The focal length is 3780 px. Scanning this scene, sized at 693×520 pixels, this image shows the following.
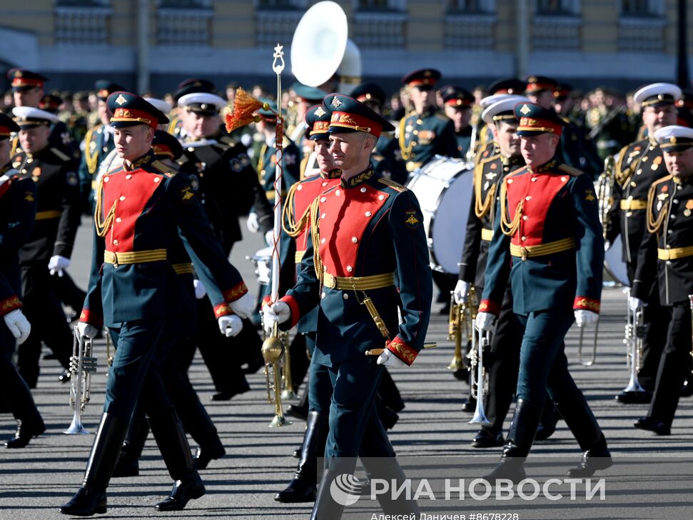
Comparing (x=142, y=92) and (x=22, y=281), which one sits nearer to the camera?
(x=22, y=281)

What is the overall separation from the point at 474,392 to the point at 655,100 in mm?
3003

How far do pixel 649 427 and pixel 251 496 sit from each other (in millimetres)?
3747

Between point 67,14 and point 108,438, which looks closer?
point 108,438

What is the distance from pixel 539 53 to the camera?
72.0 metres

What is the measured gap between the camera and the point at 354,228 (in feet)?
46.2

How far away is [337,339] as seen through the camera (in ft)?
46.1

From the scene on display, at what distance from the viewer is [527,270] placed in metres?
17.3

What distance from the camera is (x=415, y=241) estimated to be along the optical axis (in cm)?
1395

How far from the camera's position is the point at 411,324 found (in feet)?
44.9

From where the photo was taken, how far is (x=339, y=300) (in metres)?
14.1

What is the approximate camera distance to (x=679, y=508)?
634 inches

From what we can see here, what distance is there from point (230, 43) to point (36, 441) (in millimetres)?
48267

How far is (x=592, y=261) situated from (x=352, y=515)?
1.84 meters

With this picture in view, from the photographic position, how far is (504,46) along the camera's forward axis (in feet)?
236

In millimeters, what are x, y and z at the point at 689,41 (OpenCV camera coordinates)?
(6725, -4280, 74252)

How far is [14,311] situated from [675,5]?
5888 centimetres

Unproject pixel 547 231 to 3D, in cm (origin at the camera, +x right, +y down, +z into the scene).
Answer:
(92, -13, 1738)

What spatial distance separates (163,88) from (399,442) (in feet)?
152

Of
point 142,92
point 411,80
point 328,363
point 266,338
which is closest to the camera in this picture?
point 328,363

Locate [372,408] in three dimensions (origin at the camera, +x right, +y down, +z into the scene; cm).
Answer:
(10, 55, 1403)

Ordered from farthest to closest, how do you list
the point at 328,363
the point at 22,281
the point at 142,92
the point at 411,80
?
the point at 142,92
the point at 411,80
the point at 22,281
the point at 328,363

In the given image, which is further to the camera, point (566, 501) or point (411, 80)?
point (411, 80)
